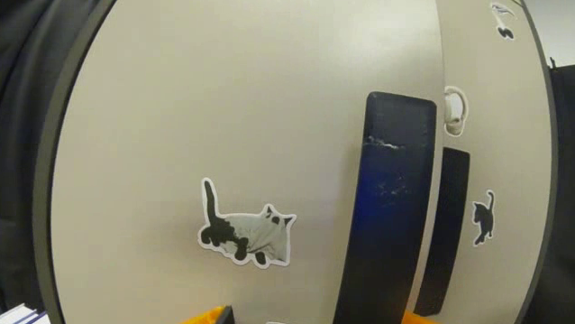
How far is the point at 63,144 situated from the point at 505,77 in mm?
421

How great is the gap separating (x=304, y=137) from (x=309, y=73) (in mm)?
42

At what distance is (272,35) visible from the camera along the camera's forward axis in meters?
0.159

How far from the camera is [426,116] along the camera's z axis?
4.52 inches

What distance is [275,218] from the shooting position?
0.473ft

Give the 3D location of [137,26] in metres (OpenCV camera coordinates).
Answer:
(-0.109, -0.113, 0.167)

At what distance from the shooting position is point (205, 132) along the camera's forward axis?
153mm

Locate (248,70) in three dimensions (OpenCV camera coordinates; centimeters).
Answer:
(-2.3, -5.9, 15.6)

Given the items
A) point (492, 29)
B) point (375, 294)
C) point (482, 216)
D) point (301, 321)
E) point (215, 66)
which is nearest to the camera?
point (375, 294)

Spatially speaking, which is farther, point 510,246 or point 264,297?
point 510,246

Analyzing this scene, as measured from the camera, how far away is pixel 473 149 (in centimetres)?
22.0

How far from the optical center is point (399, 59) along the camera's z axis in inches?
5.89

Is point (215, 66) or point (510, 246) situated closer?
point (215, 66)

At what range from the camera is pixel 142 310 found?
5.52 inches

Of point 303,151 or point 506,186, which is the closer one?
point 303,151

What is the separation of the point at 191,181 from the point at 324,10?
142 millimetres

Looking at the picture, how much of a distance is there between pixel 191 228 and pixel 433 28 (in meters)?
0.200

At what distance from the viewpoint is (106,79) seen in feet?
0.532

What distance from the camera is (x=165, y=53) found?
0.162 metres

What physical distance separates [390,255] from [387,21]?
0.506 feet

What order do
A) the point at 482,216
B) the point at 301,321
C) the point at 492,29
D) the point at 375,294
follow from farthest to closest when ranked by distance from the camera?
the point at 492,29 → the point at 482,216 → the point at 301,321 → the point at 375,294

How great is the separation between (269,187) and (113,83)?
13.2 centimetres

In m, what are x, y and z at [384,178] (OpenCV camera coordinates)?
(0.040, 0.007, 0.114)
